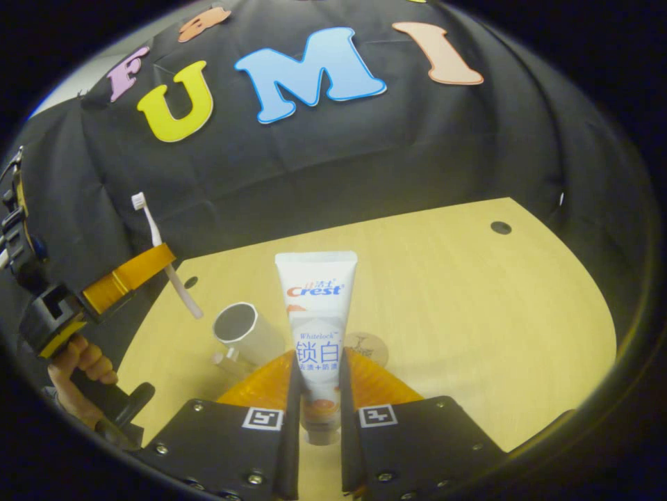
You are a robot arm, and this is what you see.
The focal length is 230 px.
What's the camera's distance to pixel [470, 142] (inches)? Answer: 17.8 inches
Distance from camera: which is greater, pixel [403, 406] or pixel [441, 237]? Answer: pixel [441, 237]
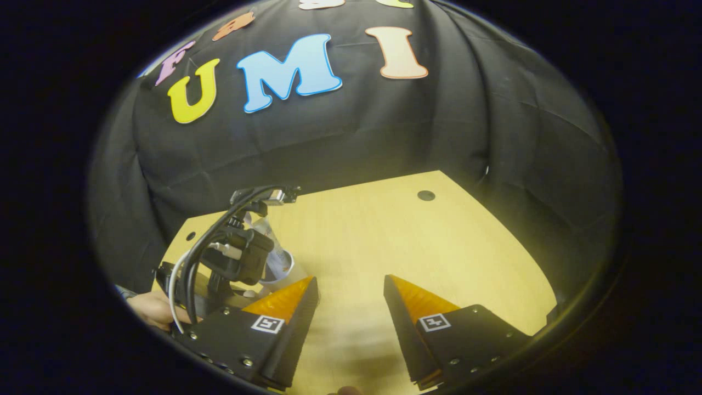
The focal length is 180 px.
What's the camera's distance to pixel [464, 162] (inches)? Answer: 23.9 inches
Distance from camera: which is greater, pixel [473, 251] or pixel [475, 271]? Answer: pixel [473, 251]
